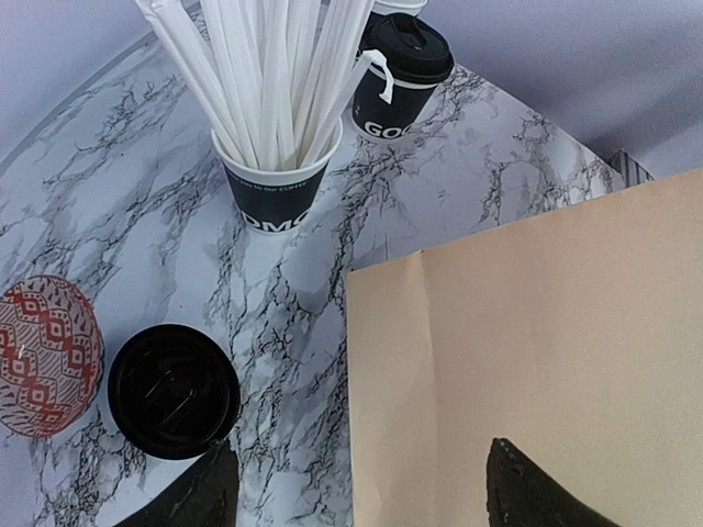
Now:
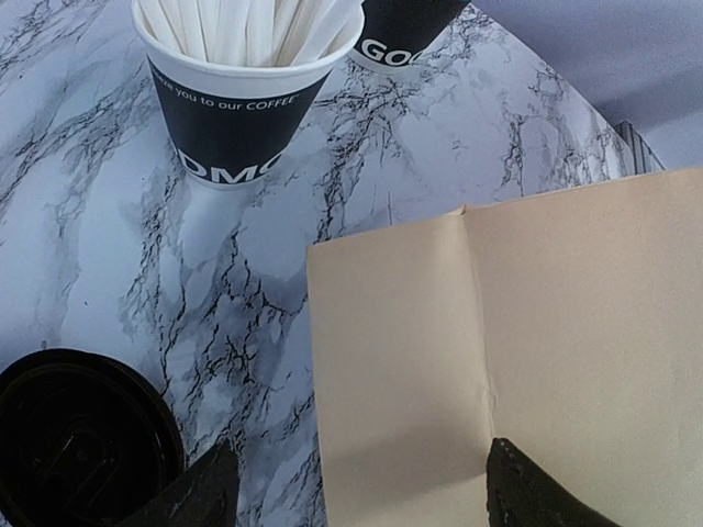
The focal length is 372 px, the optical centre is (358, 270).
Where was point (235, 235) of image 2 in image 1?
[279, 265]
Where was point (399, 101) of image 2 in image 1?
[396, 165]
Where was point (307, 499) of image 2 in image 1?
[321, 441]
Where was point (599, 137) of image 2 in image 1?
[584, 170]
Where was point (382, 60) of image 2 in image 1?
[381, 136]
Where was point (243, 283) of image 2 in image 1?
[284, 295]
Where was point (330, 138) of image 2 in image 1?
[343, 198]
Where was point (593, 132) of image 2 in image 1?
[579, 166]
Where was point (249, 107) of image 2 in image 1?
[281, 189]
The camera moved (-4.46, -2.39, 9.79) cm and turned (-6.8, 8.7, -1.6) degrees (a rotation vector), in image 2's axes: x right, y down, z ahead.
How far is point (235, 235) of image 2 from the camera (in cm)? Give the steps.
Match in image 1: (279, 265)
Lens distortion: small
Corrected for the turn = (279, 265) rotated by (6.8, -8.7, 1.6) degrees = (217, 216)
Shift in y = 216 - 235 = -19 px
Pixels from centre = 216 - 270 = -54 px
Depth = (focal length × move down - pixels from centre × move ahead) / shift = (372 × (-2.39) - (-54) × 9.79) / (-19) = (-889.08 - (-528.66)) / (-19) = -360.42 / (-19) = 19.0 cm
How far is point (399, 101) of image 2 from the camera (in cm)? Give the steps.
Match in image 1: (396, 165)
Lens distortion: too large to triangulate
Depth by eye ≈ 26.3 cm
